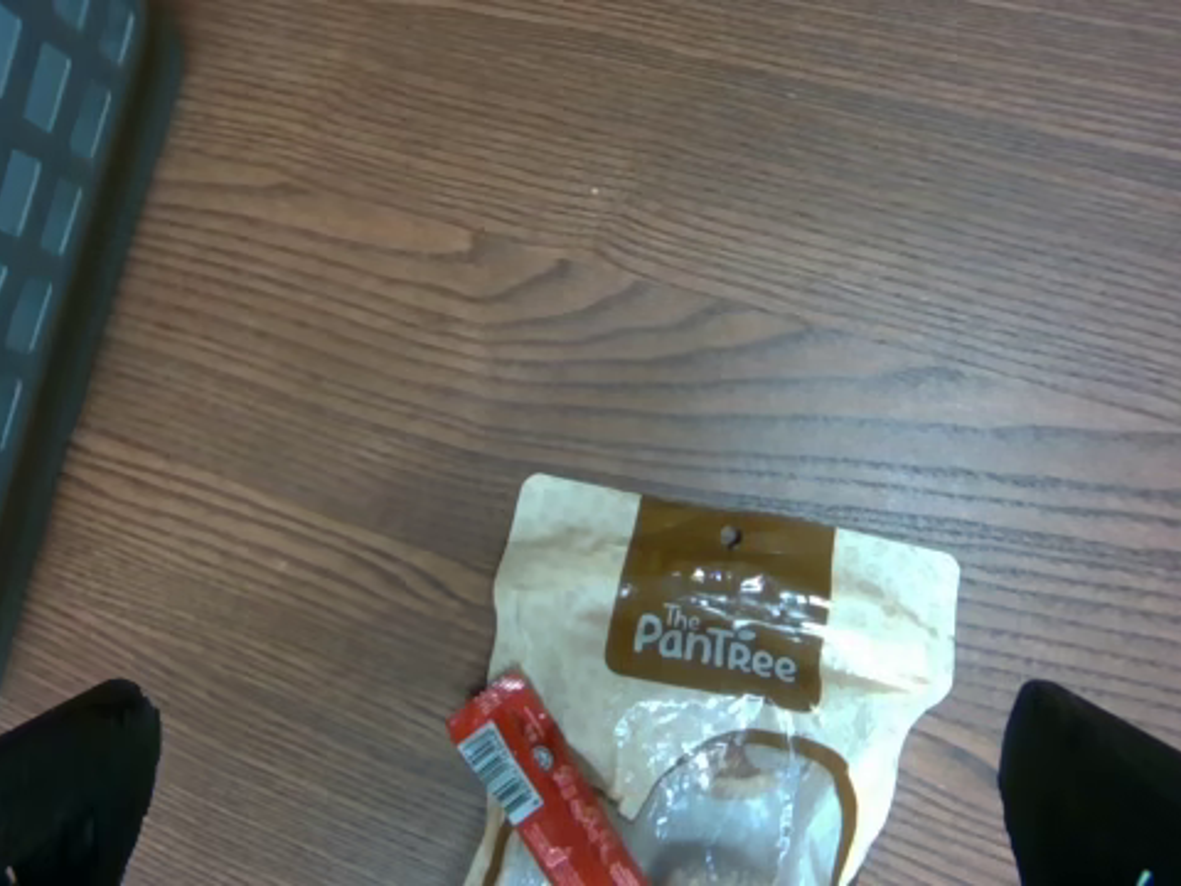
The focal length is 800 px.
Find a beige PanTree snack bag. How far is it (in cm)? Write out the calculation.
Location: (724, 638)
Edges: (494, 661), (906, 733)
Span in the image = sqrt((906 - 494)^2 + (733 - 661)^2) = 418 px
Actual span: about 14.5 cm
Distance from the camera = focal length * actual span / span in the image = 800 * 14.5 / 418 = 27.8 cm
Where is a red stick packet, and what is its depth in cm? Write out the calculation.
Location: (505, 734)
Edges: (510, 823), (582, 776)
Span in the image = sqrt((582 - 510)^2 + (823 - 776)^2) = 86 px
Actual span: about 2.9 cm
Distance from the camera = focal length * actual span / span in the image = 800 * 2.9 / 86 = 27.0 cm
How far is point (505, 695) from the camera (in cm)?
28.5
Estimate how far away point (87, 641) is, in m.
0.322
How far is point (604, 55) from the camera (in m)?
0.314
